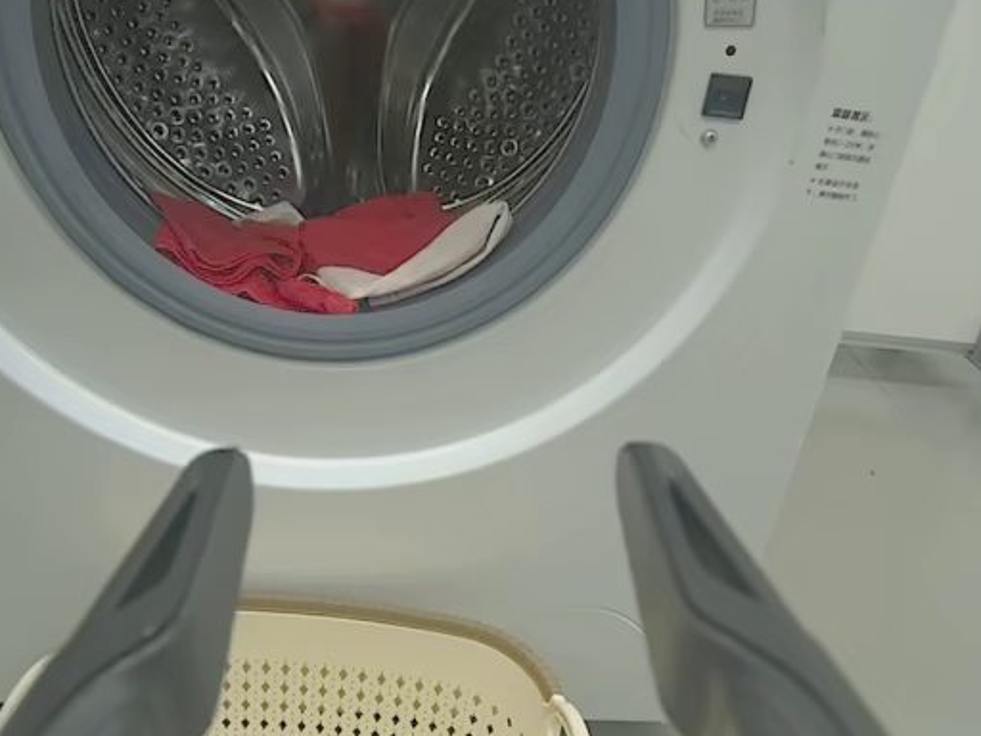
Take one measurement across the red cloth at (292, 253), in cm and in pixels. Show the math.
Physical size ≈ 13.5 cm
Edges: (163, 255), (414, 253)
Size in the image = √((414 - 163)² + (255 - 253)²) = 251 px
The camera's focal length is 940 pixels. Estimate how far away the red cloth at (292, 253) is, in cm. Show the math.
Depth = focal length · physical size / size in the image = 940 · 13.5 / 251 = 50.6 cm
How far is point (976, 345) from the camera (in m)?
1.228
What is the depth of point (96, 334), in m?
0.503
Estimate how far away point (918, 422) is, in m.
1.196
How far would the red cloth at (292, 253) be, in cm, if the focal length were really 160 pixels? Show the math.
Depth = focal length · physical size / size in the image = 160 · 13.5 / 251 = 8.6 cm
